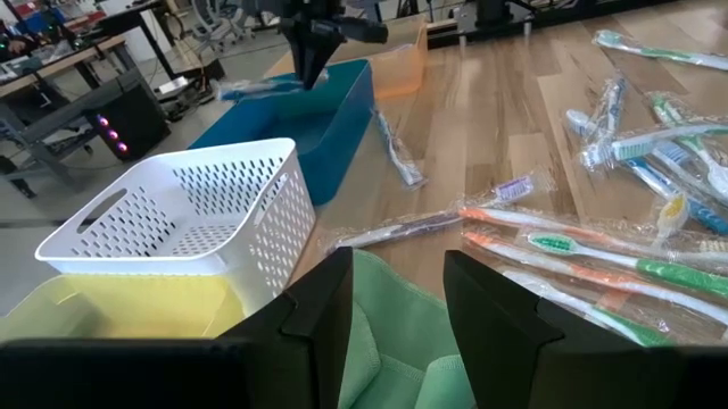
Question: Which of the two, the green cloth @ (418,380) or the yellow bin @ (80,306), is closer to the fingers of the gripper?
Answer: Pretty sure it's the green cloth.

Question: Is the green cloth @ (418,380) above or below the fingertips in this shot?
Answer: In the shot, the green cloth @ (418,380) is below the fingertips.

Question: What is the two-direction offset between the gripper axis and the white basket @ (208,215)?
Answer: Move the gripper 190 millimeters left and 95 millimeters down.

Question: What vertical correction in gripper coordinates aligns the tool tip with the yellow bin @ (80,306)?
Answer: In the gripper's own frame, the vertical correction needed to align with the yellow bin @ (80,306) is 121 millimeters down.

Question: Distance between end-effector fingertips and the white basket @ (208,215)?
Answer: approx 360 millimeters

